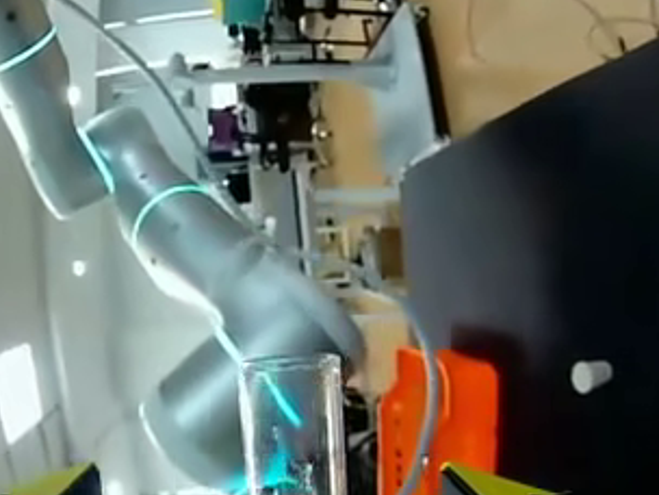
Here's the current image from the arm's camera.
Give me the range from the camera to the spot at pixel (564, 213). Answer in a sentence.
From where the picture was taken, the spot at pixel (564, 213) is about 33.5 centimeters away.
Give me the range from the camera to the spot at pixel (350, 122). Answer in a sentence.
From where the picture was taken, the spot at pixel (350, 122) is about 353.9 centimeters away.
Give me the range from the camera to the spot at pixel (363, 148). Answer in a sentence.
From where the picture was taken, the spot at pixel (363, 148) is about 331.0 centimeters away.
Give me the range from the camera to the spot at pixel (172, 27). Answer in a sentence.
From where the picture was taken, the spot at pixel (172, 27) is about 519.4 centimeters away.
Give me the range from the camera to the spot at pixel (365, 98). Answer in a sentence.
From where the picture was taken, the spot at pixel (365, 98) is about 313.6 centimeters away.
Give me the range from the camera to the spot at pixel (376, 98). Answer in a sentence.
From where the picture was taken, the spot at pixel (376, 98) is about 265.9 centimeters away.
